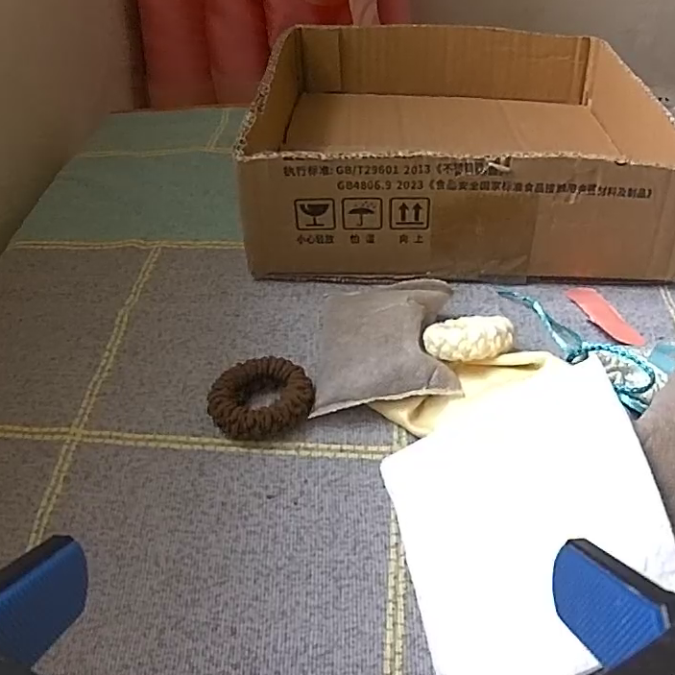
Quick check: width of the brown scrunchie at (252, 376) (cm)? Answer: 4.6 centimetres
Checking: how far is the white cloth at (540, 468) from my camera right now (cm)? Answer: 25.1 centimetres
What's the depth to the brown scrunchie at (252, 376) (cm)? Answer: 32.5 centimetres
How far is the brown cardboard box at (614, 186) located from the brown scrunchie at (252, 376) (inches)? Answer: 8.2 inches
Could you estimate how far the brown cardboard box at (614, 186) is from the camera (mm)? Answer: 337 millimetres
